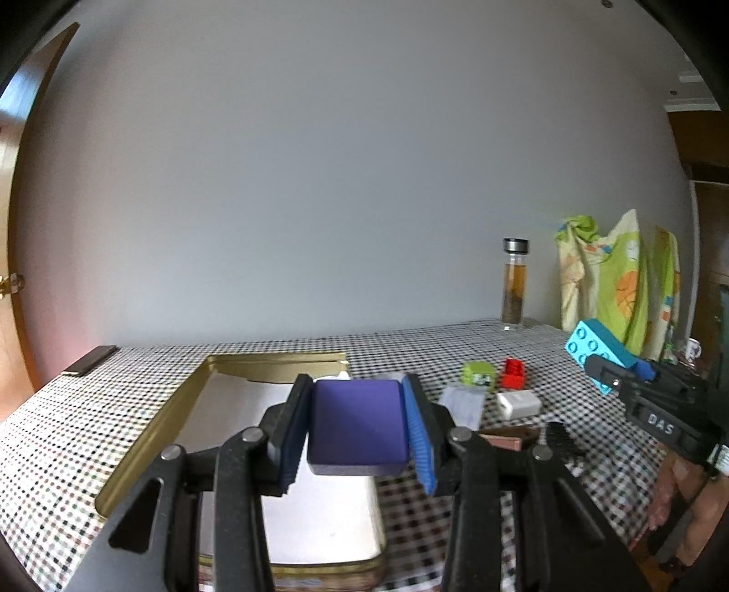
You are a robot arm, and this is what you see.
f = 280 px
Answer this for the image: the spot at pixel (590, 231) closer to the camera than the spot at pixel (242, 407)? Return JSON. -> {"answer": false}
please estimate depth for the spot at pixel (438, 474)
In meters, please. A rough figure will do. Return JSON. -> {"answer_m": 0.06}
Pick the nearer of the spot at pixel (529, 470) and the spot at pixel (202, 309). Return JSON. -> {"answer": "spot at pixel (529, 470)"}
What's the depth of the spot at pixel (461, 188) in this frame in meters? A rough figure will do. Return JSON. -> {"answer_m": 0.59}
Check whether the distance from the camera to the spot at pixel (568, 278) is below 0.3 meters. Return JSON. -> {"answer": false}
